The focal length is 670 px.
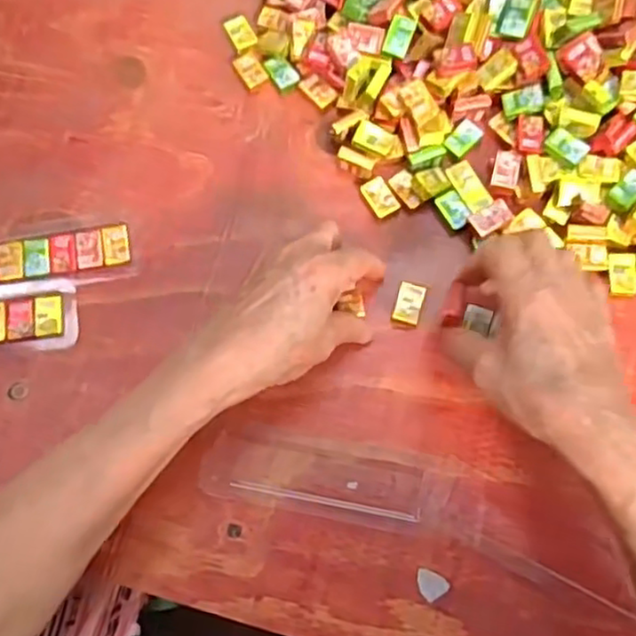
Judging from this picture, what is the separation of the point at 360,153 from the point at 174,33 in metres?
0.165

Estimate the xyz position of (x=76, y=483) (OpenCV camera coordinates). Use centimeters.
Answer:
(-11.6, 8.0, 31.5)

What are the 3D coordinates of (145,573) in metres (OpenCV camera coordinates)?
(-0.100, 0.148, 0.380)

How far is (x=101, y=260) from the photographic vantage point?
42.5 cm

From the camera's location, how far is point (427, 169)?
17.46 inches

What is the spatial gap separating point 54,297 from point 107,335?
0.042 metres

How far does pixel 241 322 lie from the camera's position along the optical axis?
347 mm

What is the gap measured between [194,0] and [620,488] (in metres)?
0.423

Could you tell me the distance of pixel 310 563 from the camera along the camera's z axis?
383 millimetres

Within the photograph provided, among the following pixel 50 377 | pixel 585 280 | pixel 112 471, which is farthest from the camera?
pixel 50 377

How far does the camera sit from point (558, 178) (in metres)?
0.436

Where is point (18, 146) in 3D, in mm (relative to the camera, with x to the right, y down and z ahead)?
(-208, -119, 457)

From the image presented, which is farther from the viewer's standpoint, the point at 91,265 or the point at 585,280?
the point at 91,265

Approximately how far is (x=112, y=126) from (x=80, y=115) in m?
0.025

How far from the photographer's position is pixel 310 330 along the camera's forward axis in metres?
0.355

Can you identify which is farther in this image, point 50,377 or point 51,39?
point 51,39

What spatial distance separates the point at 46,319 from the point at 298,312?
0.172 m

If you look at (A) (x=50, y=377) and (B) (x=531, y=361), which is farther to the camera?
(A) (x=50, y=377)

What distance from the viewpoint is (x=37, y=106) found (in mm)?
468

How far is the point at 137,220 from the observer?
43.8 centimetres

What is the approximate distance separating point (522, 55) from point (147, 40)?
25.8 cm

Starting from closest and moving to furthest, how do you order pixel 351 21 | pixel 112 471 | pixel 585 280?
pixel 112 471 < pixel 585 280 < pixel 351 21

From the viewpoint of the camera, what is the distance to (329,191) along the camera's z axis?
449mm
